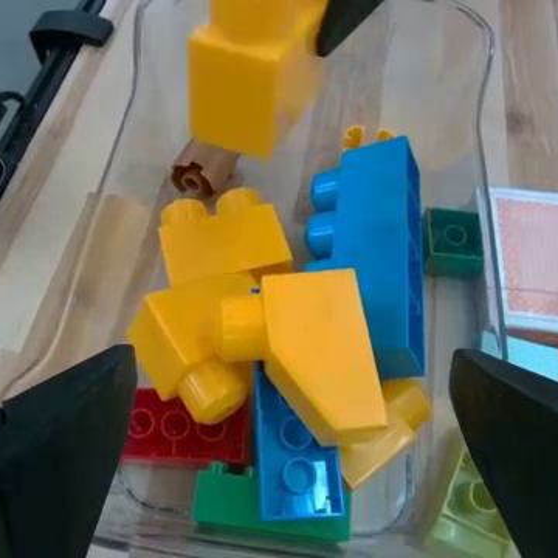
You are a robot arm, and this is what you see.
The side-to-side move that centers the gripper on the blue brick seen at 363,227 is 0.048 m to the right.
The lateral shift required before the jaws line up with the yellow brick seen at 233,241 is 0.018 m to the left.
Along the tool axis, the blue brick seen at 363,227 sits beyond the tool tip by 0.153 m.
